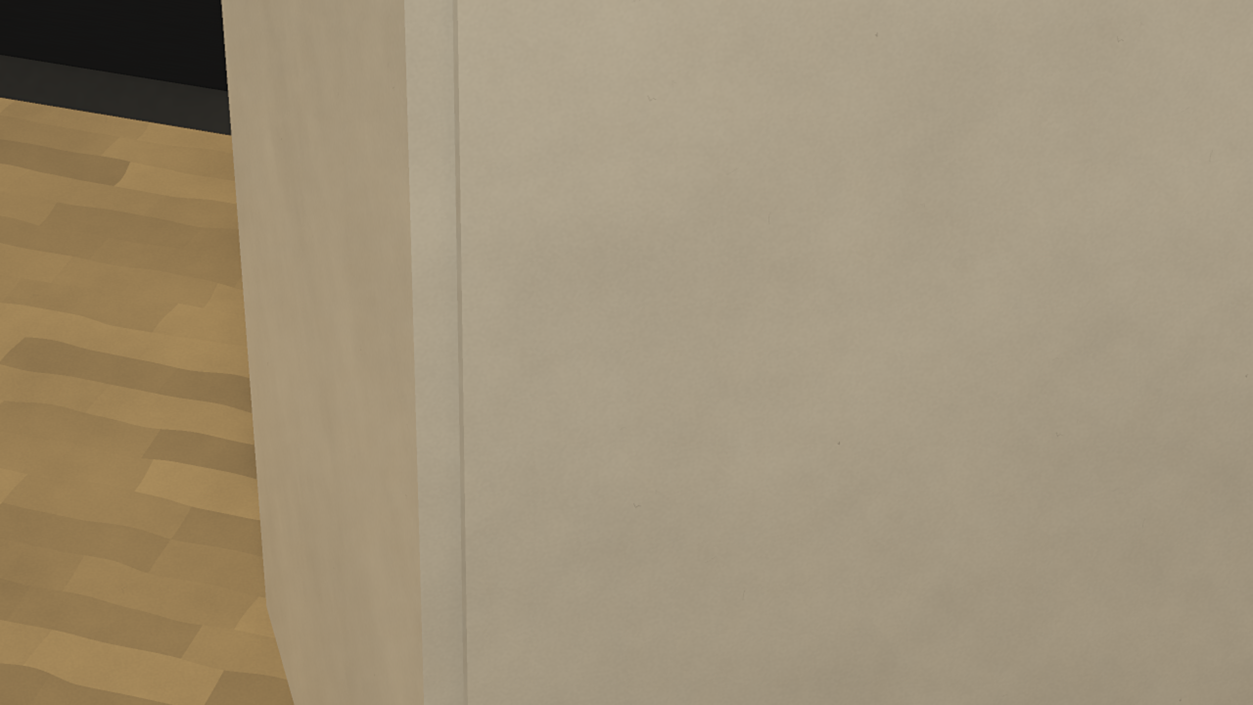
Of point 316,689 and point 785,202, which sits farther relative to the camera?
point 316,689

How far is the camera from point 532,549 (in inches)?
18.67

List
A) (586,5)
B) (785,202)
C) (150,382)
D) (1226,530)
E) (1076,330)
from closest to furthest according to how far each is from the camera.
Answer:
1. (586,5)
2. (785,202)
3. (1076,330)
4. (1226,530)
5. (150,382)

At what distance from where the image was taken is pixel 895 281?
0.464 meters

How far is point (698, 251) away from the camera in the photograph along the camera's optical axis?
44.7cm

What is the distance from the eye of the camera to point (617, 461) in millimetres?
468

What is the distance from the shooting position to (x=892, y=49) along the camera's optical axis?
0.435 metres

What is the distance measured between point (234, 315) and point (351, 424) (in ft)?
1.216

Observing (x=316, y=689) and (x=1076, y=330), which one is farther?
(x=316, y=689)

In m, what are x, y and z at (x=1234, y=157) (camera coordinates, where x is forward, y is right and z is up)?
(0.471, 0.115, 0.037)

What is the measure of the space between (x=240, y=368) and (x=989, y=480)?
16.56 inches

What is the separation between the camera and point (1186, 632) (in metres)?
0.543

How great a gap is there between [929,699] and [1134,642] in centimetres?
4.8

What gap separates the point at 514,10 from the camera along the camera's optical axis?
408 millimetres

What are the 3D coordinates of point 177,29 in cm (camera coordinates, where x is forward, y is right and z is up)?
(283.6, -51.1, 36.7)

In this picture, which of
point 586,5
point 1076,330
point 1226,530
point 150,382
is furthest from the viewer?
point 150,382

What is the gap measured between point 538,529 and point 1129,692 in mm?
154

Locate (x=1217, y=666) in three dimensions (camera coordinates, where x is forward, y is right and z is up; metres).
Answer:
(0.552, 0.131, -0.070)

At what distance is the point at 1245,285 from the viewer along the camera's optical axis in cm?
49.1

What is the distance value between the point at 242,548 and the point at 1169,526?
1.157ft

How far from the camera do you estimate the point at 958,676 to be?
20.83 inches

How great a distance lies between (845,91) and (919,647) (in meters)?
0.138
